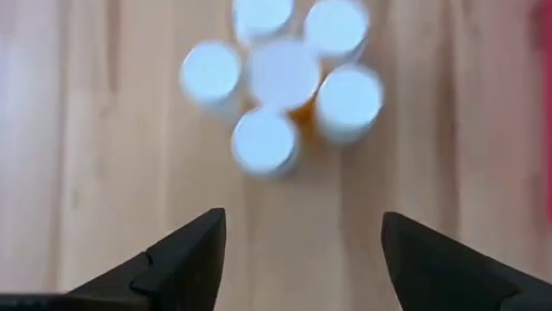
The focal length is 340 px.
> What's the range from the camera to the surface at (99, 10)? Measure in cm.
Looks like 29 centimetres.
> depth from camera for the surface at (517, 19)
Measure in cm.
Close to 26 centimetres.
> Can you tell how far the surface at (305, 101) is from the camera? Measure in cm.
Around 20 centimetres.
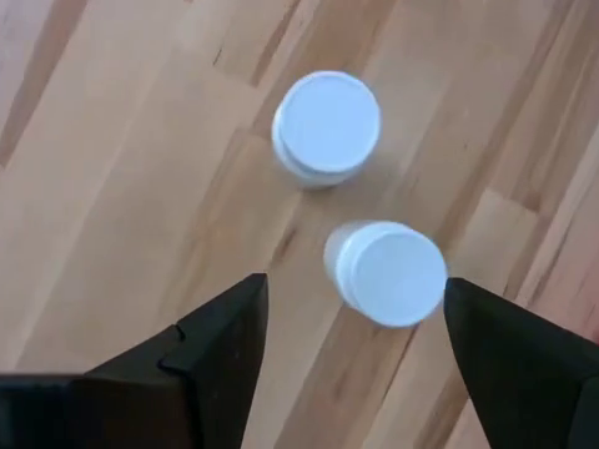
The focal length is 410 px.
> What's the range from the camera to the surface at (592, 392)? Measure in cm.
Looks like 5 centimetres.
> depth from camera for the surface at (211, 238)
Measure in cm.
Close to 21 centimetres.
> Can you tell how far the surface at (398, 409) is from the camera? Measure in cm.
Around 22 centimetres.
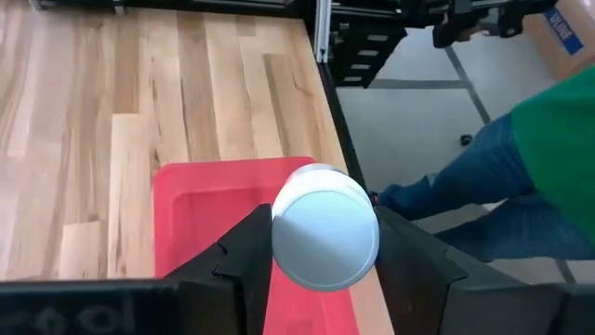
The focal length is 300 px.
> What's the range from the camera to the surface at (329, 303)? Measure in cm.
Looks like 36 centimetres.
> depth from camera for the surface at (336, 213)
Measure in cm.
Close to 9 centimetres.
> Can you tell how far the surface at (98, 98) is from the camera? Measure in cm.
Around 40 centimetres.
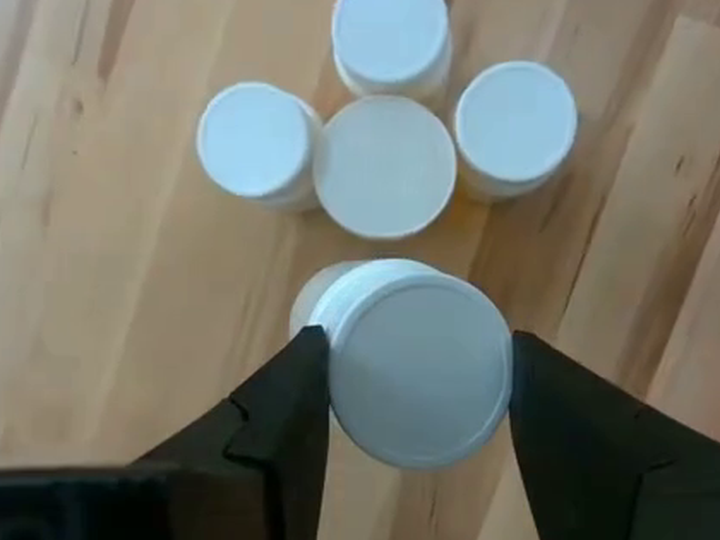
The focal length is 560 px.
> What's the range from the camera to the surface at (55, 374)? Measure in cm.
Looks like 26 centimetres.
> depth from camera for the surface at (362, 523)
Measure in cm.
Close to 25 centimetres.
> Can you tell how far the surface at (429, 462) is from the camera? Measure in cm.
Around 10 centimetres.
